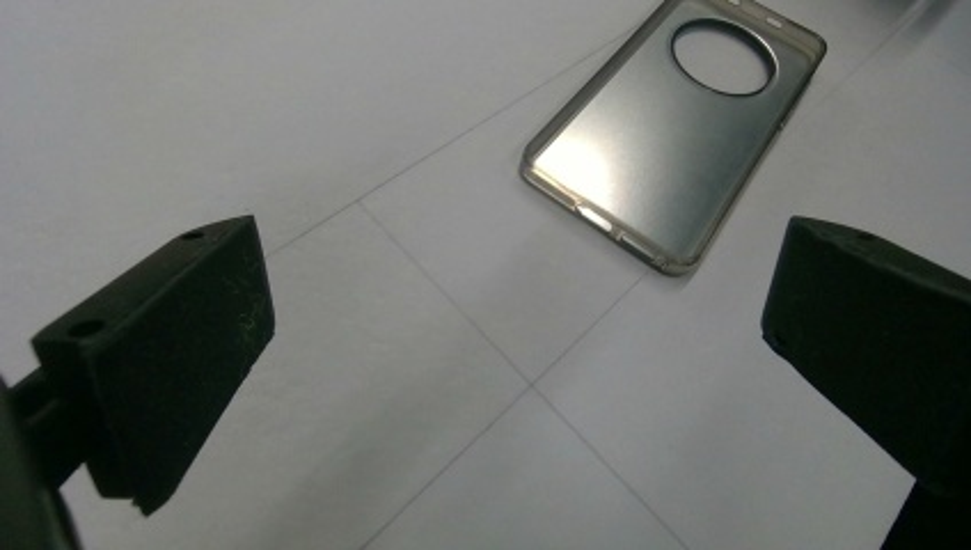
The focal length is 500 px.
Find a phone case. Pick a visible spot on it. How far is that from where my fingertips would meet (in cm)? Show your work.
Where the fingertips would meet: pixel (507, 253), depth ≈ 10.8 cm
Phone case: pixel (672, 129), depth ≈ 22.4 cm
Forward = object depth − fingertip depth = 22.4 − 10.8 = 11.6 cm
Right of the fingertips ≈ 7.9 cm
Down from the fingertips ≈ -6.1 cm
Total distance = √(forward² + right² + down²) = √(11.6² + 7.9² + (-6.1)²) = 15.3 cm
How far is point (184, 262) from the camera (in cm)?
7.0
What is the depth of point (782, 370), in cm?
17.7
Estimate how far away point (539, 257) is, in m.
0.186
